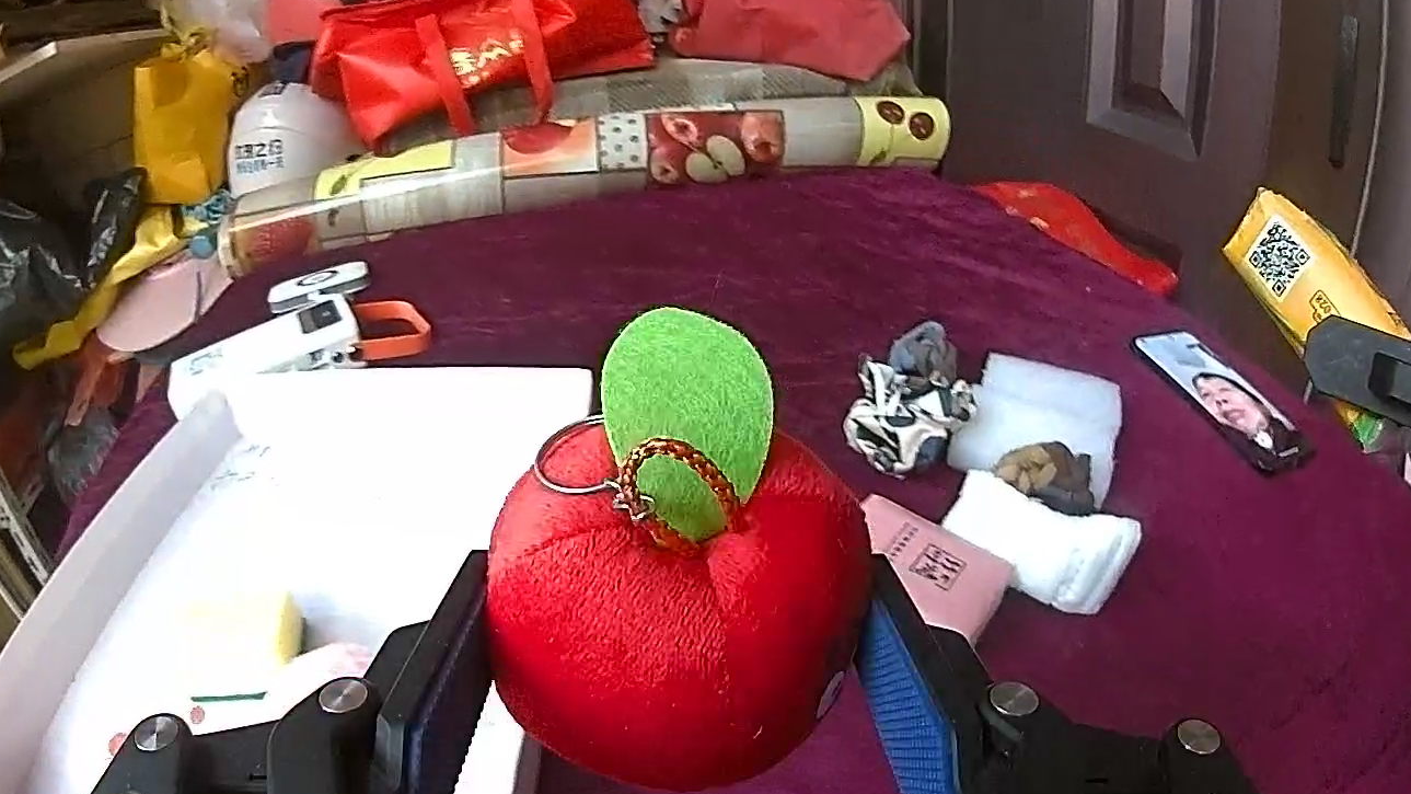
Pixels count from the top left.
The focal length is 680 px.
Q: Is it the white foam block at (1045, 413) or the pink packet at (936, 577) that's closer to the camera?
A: pink packet
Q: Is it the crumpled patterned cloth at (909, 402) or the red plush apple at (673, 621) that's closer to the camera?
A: red plush apple
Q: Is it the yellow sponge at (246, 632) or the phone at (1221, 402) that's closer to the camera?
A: yellow sponge
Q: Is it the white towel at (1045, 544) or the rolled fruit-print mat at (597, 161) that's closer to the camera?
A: white towel
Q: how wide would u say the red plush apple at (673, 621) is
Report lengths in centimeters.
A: 5.6
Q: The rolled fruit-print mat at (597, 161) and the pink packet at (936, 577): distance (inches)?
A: 23.0
